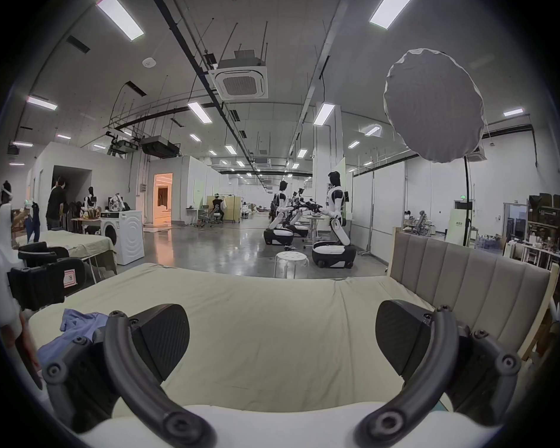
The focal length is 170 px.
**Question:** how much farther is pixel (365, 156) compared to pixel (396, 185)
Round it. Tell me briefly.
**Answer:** Pixel (365, 156) is 6.5 metres farther back.

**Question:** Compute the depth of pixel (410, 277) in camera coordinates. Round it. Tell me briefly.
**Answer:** I'd say 0.8 metres.

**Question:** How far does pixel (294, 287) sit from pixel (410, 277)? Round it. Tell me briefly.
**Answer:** My estimate is 0.8 metres.

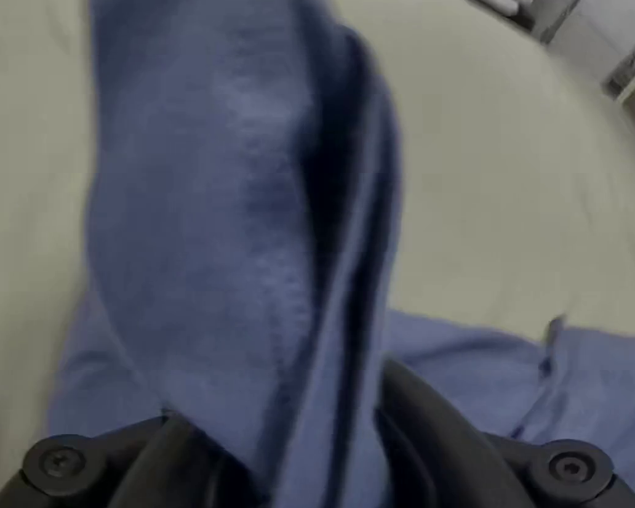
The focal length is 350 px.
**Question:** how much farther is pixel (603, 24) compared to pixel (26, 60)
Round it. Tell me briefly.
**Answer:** Pixel (603, 24) is 1.6 metres farther back.

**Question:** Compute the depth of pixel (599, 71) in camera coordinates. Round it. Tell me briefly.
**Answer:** I'd say 1.9 metres.

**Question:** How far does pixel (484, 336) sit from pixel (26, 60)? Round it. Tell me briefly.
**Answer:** My estimate is 0.4 metres.

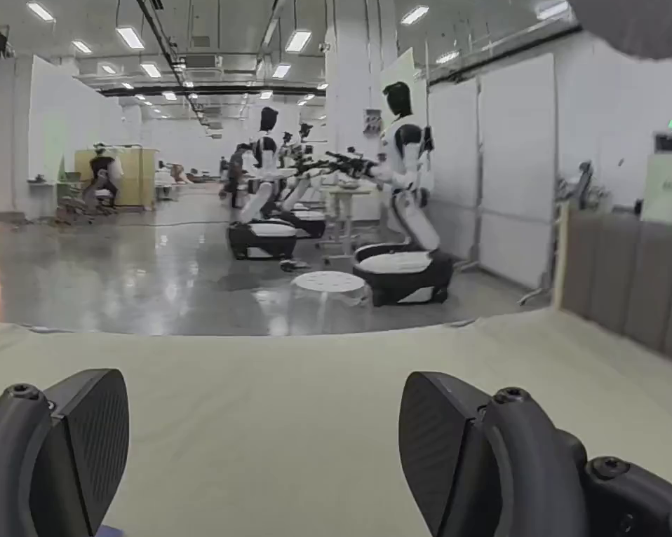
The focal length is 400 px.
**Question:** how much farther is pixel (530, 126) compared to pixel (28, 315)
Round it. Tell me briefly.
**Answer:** Pixel (530, 126) is 0.7 metres farther back.

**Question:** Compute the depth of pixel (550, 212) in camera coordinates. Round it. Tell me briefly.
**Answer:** I'd say 2.7 metres.

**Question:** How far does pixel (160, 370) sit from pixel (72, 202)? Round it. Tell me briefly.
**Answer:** My estimate is 6.8 metres.

